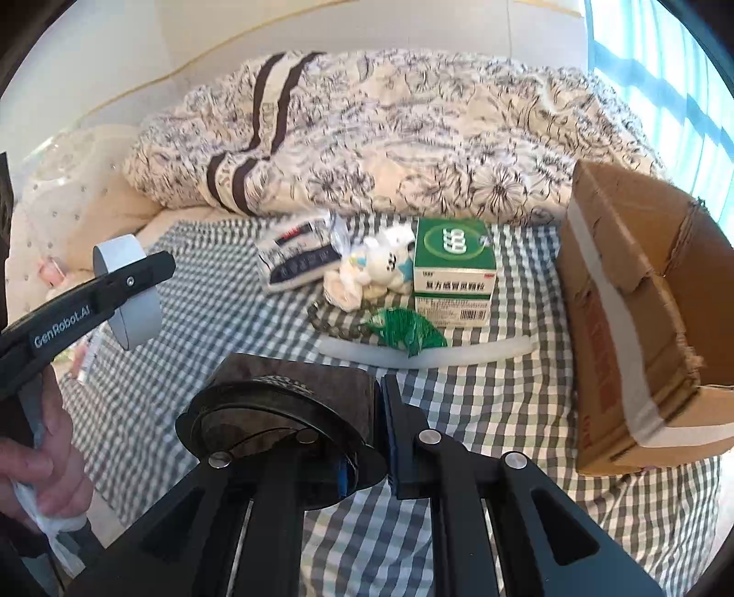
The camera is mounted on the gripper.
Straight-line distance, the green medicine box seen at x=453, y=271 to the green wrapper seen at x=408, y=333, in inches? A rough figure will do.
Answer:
About 3 in
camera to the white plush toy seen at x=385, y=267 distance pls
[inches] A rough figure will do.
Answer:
About 12 in
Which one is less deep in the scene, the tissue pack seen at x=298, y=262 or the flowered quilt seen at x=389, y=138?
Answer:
The tissue pack
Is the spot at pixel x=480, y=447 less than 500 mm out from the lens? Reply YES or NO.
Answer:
YES
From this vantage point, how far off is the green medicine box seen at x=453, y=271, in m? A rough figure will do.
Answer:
About 0.24 m
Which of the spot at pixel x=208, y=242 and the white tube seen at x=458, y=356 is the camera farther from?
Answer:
The spot at pixel x=208, y=242
